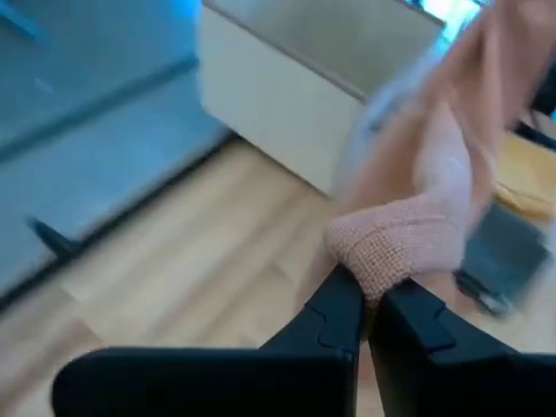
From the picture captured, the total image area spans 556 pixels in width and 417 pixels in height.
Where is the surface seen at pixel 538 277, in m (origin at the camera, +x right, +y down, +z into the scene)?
(0.402, 0.107, 0.538)

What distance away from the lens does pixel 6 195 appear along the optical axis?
145.4 centimetres

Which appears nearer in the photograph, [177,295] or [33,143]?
[177,295]

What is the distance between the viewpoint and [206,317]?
48.0 centimetres

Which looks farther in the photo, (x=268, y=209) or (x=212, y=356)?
(x=268, y=209)

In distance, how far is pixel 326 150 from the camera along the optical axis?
0.54 metres

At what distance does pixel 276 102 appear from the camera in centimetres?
55.2

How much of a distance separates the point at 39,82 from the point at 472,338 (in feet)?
7.30

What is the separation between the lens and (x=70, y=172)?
1542 millimetres

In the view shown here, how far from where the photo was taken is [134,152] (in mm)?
1627

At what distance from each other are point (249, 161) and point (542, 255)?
19.78 inches

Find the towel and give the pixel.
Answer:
(397, 246)

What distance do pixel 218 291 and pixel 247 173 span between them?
0.21 meters

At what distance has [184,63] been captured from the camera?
2.07 m

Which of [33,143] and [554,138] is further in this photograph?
[33,143]

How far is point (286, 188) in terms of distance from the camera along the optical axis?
0.62 metres

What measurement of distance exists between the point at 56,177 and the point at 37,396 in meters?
1.28

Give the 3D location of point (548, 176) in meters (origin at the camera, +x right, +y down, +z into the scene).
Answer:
(0.506, -0.060, 0.651)
